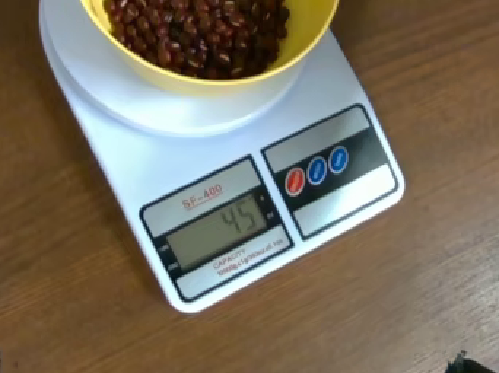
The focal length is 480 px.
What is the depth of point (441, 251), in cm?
29.2
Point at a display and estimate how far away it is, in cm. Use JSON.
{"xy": [232, 222], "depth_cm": 25.4}
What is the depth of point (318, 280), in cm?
27.7
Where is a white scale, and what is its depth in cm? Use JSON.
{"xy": [248, 174], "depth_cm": 25.7}
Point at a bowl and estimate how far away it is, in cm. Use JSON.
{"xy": [312, 8], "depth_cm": 22.7}
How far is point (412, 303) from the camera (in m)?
0.284
